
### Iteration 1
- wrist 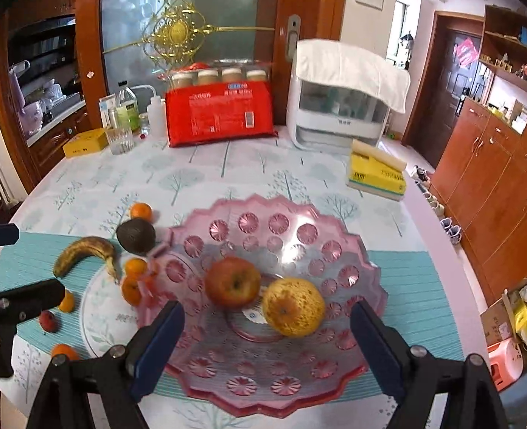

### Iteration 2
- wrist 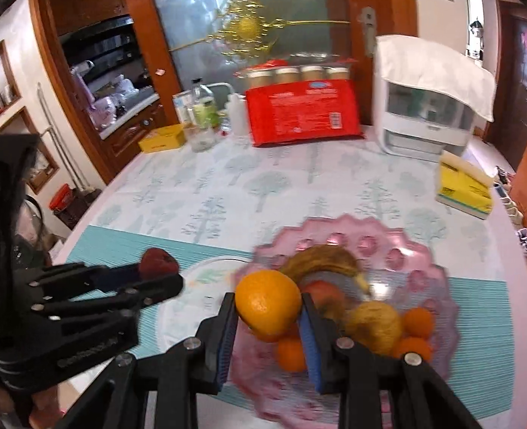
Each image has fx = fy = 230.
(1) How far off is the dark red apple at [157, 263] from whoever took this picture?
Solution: Close to 15.5 centimeters.
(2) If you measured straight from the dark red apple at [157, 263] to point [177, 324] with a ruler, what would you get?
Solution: About 19.7 centimeters apart.
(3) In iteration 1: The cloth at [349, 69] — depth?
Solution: About 42.3 centimeters.
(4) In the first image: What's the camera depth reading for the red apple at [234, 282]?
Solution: It's about 24.1 centimeters away.
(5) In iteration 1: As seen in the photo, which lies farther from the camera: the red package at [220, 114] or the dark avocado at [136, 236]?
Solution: the red package
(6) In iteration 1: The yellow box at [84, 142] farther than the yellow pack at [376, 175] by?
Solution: Around 11.8 centimeters deeper.
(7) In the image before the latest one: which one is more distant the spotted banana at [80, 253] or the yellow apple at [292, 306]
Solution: I think the spotted banana.
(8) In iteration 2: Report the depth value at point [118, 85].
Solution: Roughly 135.8 centimeters from the viewpoint.
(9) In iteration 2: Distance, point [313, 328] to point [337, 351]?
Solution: 1.7 centimeters
